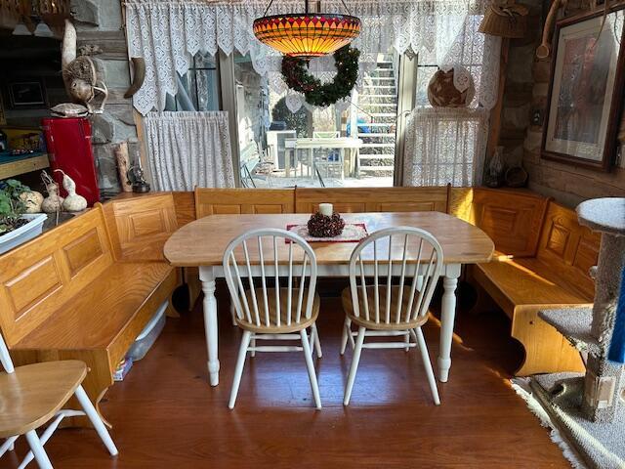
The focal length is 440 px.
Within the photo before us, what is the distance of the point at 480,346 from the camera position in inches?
105

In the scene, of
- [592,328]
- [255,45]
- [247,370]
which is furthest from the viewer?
[255,45]

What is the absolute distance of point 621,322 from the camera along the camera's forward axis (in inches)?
69.1

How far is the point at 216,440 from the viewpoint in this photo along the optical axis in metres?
1.92

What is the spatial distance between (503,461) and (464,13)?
2780 millimetres

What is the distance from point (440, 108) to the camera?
3295 mm

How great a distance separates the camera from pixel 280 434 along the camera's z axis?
1.96 metres

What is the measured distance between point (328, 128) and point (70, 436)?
2.56 m

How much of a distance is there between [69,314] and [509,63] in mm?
3252

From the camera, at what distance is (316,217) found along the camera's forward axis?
7.80ft

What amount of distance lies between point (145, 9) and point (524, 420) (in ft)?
11.0

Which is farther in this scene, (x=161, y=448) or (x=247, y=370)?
(x=247, y=370)

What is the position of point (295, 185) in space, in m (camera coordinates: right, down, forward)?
(-0.14, -0.40, 3.59)

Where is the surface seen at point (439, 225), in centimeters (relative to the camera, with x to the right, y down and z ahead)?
(74, -5, 257)

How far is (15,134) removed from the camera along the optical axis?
14.1 feet

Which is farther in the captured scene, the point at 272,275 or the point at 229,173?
the point at 229,173

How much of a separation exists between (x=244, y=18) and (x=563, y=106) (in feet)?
7.14

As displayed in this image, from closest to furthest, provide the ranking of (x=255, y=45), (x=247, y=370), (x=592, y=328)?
(x=592, y=328), (x=247, y=370), (x=255, y=45)

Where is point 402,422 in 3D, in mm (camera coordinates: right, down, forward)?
(415, 864, 2021)

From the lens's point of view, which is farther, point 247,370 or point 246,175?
point 246,175

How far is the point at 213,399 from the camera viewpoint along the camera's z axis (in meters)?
2.19

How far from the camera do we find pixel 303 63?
9.64ft

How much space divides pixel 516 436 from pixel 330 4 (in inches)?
110
